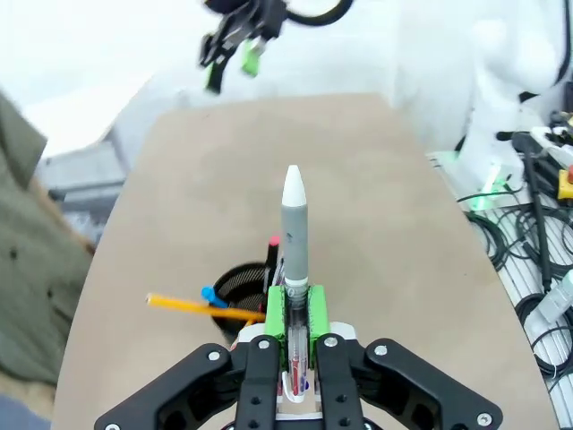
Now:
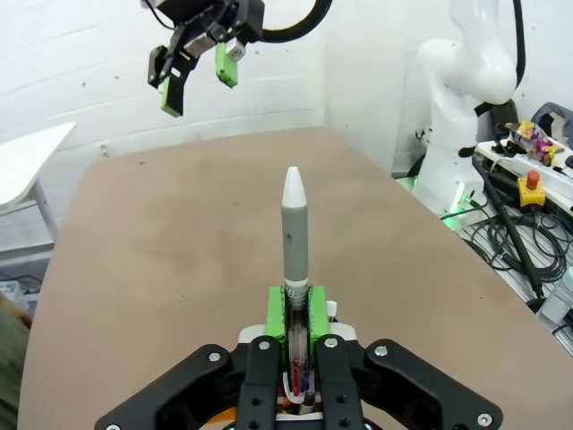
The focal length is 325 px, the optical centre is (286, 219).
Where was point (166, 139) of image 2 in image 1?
[240, 88]
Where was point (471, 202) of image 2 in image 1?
[505, 185]
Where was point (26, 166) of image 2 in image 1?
[104, 113]
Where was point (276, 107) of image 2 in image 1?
[348, 65]
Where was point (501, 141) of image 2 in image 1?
[555, 129]
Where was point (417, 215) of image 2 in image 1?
[433, 191]
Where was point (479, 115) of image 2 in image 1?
[524, 101]
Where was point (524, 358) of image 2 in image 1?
[484, 340]
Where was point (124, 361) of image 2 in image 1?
[166, 276]
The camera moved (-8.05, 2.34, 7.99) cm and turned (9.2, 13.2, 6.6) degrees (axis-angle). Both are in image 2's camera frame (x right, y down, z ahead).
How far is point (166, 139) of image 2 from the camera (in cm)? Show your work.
Match in image 1: (240, 88)
Lens distortion: too large to triangulate
Depth ≈ 157.6 cm
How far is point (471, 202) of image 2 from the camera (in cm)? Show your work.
Match in image 1: (505, 185)
Lens distortion: too large to triangulate
Depth ≈ 66.6 cm
